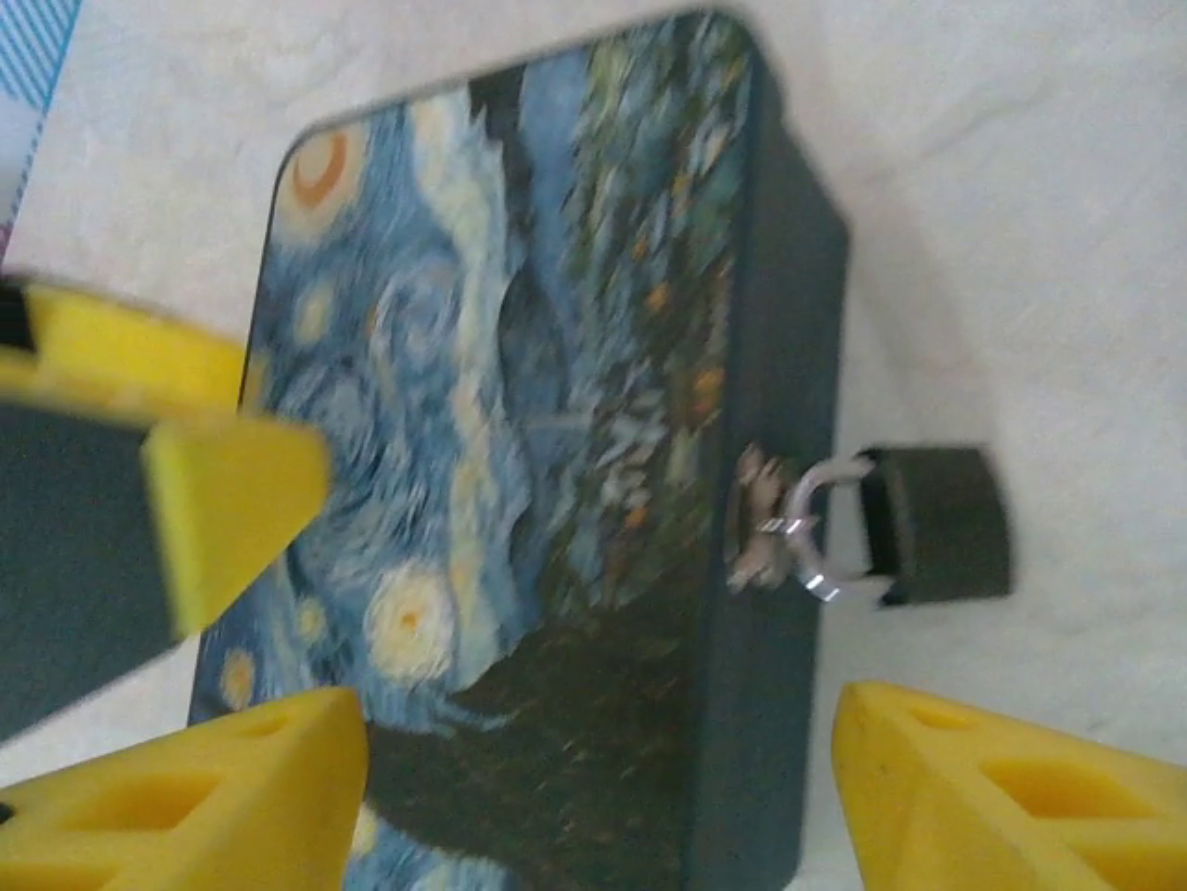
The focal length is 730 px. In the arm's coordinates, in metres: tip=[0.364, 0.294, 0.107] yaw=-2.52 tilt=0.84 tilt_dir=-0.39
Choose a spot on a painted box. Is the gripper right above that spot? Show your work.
Painted box: at (553, 273)
Spot straight below the gripper: (659, 707)
Error right in the picture: about -0.017 m
Error up in the picture: about 0.074 m
Picture right, in the arm's axes = (cos(yaw), sin(yaw)) = (cos(-2.52), sin(-2.52)) = (-0.813, -0.582)
Picture up, in the arm's axes = (-sin(yaw), cos(yaw)) = (0.582, -0.813)
Move = error right * picture right + error up * picture up = -0.017 * (-0.813, -0.582) + 0.074 * (0.582, -0.813) = (0.057, -0.050) m
Target = tip + move = (0.364, 0.294) + (0.057, -0.050) = (0.421, 0.244) m
Length of the move = sqrt(0.057^2 + (-0.050)^2) = 0.076 m
Lined up (within 0.02 m)? 0.076 >= 0.02, so no
